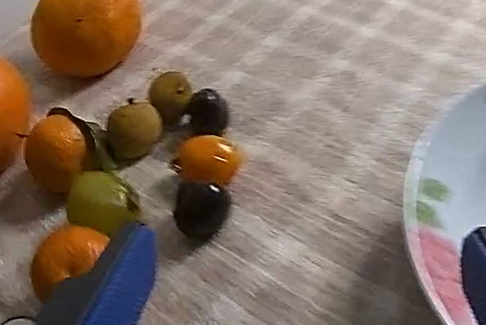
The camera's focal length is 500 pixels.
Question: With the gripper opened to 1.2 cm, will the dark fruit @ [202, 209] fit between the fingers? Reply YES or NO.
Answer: NO

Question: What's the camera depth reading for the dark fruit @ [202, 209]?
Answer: 19.9 cm

